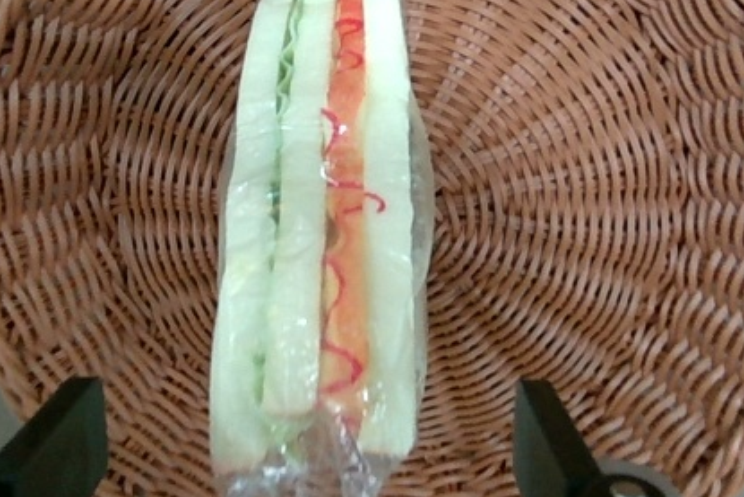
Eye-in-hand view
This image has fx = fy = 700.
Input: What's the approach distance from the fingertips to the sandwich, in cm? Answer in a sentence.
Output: The forward distance from the fingertips along the approach axis to the sandwich is 1.2 cm.
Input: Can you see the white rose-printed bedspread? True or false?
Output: False
